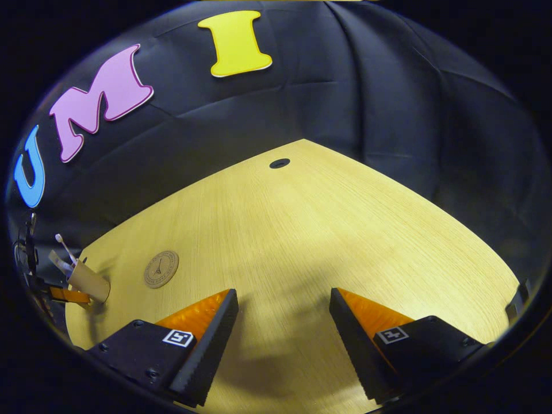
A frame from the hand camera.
Input: Distance between the coaster at pixel <161, 268> and the surface at <292, 205> please
Give it in inches.
Output: Roughly 10 inches.
Input: depth check: the surface at <292, 205> vs the surface at <310, 282>, which is farther
Output: The surface at <292, 205> is further away.
Input: Quick one: the surface at <185, 141> or the coaster at pixel <161, 268>, which is farther out from the camera?
Output: Farther: the surface at <185, 141>
Input: Tell me how far into the scene the surface at <267, 332> sits, measured from the camera. Give it in inches.
Output: Close to 6 inches.
Input: Which lies at a shorter distance from the camera: the surface at <120, 245> or the surface at <272, 208>?
Output: Should be the surface at <272, 208>.
Input: Give me the depth of the surface at <402, 175>. Give it in inches.
Output: About 18 inches.
Input: Please determine how far apart the surface at <120, 245> and the surface at <267, 332> are. Give it in inches.
Output: About 20 inches apart.
